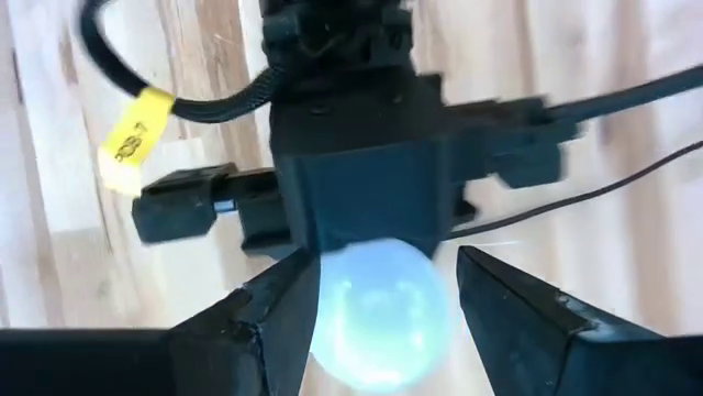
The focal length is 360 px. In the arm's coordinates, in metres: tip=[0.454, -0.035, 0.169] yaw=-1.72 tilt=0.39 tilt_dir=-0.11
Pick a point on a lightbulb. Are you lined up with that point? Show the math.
Lightbulb: pixel (379, 345)
Where the gripper would land: (384, 248)
Gap right in the image ≈ -0.001 m
Gap up in the image ≈ -0.038 m
Image right, in the arm's axes = (cos(yaw), sin(yaw)) = (cos(-1.72), sin(-1.72)) = (-0.149, -0.989)
Image up, in the arm's axes = (-sin(yaw), cos(yaw)) = (0.989, -0.149)
Move = gap right × image right + gap up × image up = -0.001 × (-0.149, -0.989) + (-0.038) × (0.989, -0.149) = (-0.037, 0.007) m
Goal = tip + move = (0.454, -0.035) + (-0.037, 0.007) = (0.417, -0.028) m
Length of the move = √((-0.037)² + 0.007²) = 0.038 m
Lined up (within 0.02 m)? 0.038 ≥ 0.02, so no
